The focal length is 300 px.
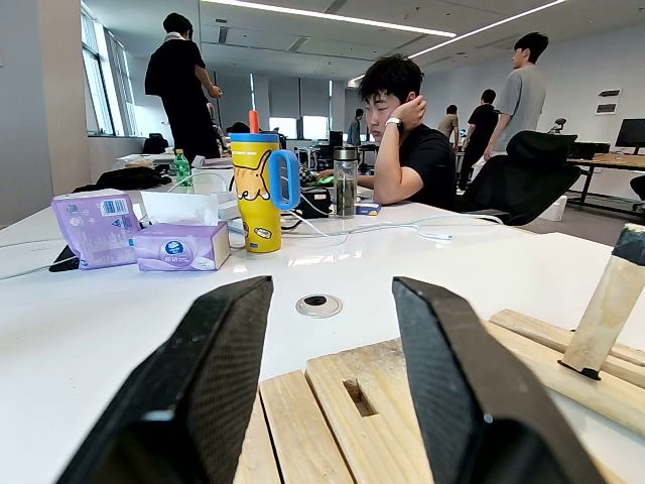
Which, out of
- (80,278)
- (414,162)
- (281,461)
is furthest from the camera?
(414,162)

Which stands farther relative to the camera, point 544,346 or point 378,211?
point 378,211

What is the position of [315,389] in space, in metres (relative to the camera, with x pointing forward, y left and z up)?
(0.225, 0.009, -0.092)

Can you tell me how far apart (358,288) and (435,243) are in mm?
283

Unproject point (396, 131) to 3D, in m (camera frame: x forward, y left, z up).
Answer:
(1.024, -0.227, 0.445)

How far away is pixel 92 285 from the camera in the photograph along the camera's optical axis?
0.441 metres

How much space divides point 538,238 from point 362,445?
66.6 cm

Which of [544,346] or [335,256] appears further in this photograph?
[335,256]

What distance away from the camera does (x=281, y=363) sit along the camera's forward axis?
0.940ft

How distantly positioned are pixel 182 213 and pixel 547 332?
0.521 metres

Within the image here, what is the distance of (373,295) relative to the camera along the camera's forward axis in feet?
1.366

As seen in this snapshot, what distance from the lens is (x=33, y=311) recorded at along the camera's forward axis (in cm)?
37.0

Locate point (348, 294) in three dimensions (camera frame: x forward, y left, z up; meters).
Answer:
(0.419, -0.027, -0.042)

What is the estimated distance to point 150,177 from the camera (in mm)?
1283

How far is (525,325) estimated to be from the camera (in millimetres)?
318

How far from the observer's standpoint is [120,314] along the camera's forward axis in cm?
36.7

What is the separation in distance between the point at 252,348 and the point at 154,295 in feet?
1.290

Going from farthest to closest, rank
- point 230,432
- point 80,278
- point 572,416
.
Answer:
point 80,278 > point 572,416 > point 230,432

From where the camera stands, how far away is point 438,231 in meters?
0.721

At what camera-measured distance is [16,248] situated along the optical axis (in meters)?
0.586

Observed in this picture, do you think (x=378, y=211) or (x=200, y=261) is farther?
(x=378, y=211)

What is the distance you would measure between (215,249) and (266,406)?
0.332 meters

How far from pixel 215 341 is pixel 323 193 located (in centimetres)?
81.2
